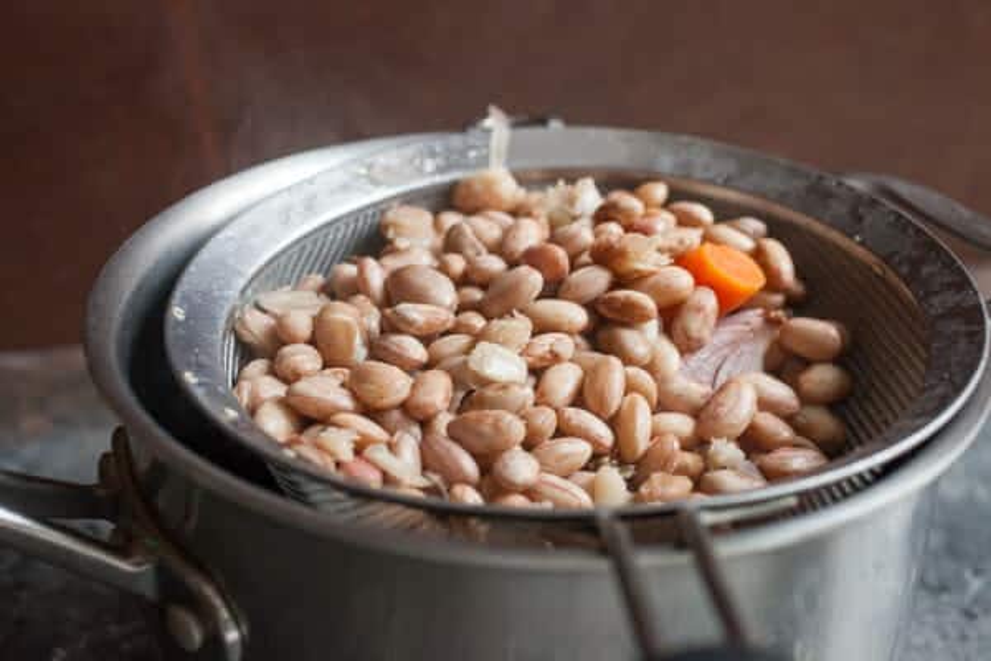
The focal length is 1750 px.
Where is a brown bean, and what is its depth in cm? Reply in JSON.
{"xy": [488, 430], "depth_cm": 39.6}
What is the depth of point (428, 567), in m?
0.348
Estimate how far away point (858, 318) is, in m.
0.452
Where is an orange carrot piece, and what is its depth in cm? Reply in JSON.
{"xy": [724, 273], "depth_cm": 44.7}
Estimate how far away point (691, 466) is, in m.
0.408
